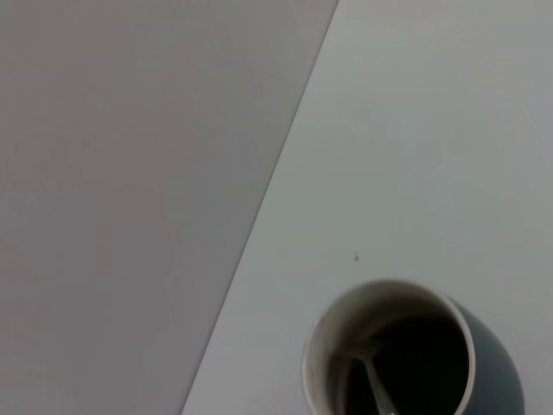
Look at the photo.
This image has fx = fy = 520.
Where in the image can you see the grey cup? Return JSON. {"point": [415, 359]}
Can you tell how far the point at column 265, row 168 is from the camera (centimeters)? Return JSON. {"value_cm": 45.1}
